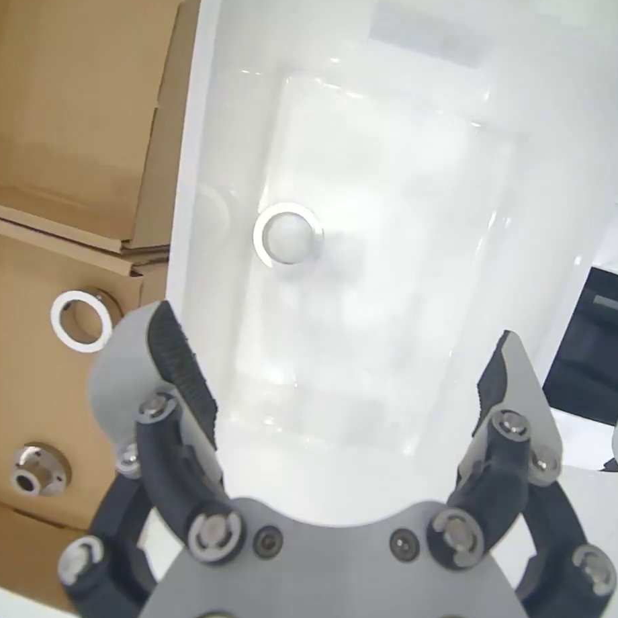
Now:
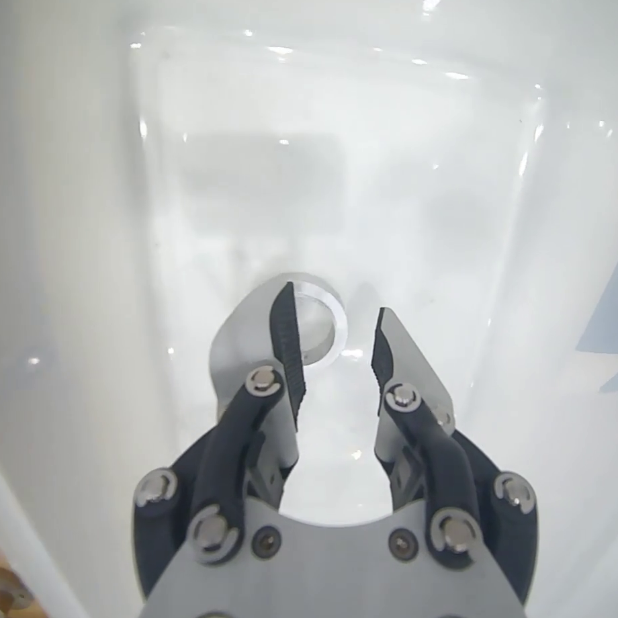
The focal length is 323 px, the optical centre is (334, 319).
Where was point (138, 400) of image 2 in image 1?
[220, 307]
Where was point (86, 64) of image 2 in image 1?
[259, 94]
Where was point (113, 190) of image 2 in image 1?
[253, 165]
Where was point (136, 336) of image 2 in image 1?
[235, 259]
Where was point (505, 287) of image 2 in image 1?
[488, 274]
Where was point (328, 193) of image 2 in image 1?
[377, 188]
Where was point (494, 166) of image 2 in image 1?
[484, 190]
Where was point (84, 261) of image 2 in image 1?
[221, 203]
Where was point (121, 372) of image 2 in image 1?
[216, 284]
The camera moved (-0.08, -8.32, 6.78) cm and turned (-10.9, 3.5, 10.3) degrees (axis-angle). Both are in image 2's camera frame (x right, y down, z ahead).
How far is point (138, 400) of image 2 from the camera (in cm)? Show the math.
Same point in image 1: (220, 307)
Lens distortion: small
Without the rotation = (220, 307) rotated by (10.9, -3.5, -10.3) degrees = (189, 267)
Shift in y = 267 - 400 = -133 px
Pixels from centre = 267 - 319 = -52 px
Depth = (focal length · move down - pixels from centre · move ahead) / shift = (323 · (-8.32) - (-52) · 6.78) / (-133) = (-2687.36 - (-352.56)) / (-133) = -2334.8 / (-133) = 17.6 cm
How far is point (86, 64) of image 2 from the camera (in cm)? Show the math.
Same point in image 1: (259, 94)
Lens distortion: too large to triangulate
Depth by eye ≈ 11.2 cm
